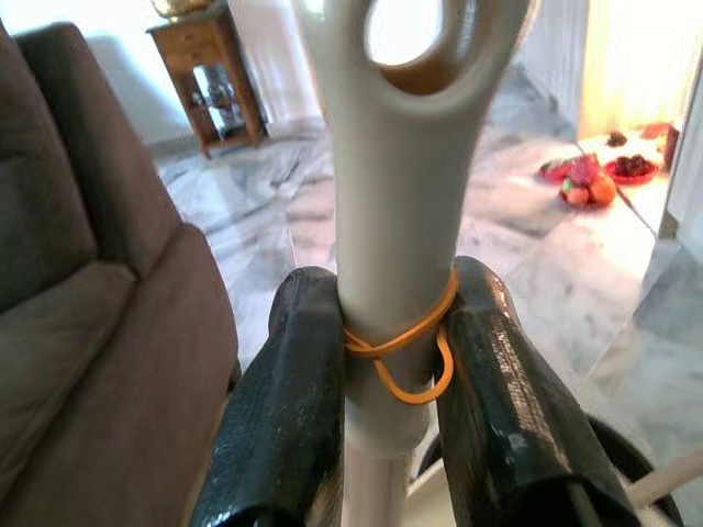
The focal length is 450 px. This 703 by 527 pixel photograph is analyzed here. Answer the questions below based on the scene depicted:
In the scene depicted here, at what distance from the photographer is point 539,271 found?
1.23 meters

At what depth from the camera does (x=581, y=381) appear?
0.93 meters

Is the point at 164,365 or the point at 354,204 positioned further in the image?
the point at 164,365

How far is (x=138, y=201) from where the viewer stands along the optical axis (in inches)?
31.71

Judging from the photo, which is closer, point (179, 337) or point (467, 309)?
point (467, 309)

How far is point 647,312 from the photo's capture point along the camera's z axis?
1038 millimetres

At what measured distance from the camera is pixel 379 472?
0.11 metres

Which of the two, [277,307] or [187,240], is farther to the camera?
[187,240]

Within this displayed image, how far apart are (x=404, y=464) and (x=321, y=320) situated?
0.06 m

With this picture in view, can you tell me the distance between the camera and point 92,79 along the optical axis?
2.575 ft

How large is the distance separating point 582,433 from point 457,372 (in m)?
0.02

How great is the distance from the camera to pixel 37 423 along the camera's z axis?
1.679ft

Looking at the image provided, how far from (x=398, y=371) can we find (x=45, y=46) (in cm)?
94.5

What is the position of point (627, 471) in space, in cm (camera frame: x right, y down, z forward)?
(31.6, 24.5, 52.0)

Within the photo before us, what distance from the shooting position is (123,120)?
81.6 centimetres

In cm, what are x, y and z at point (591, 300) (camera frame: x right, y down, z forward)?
(58.2, 9.6, 110.6)

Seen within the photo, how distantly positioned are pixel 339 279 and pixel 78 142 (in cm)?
86.3

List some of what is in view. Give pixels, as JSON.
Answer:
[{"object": "orange rubber band", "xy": [412, 333]}]
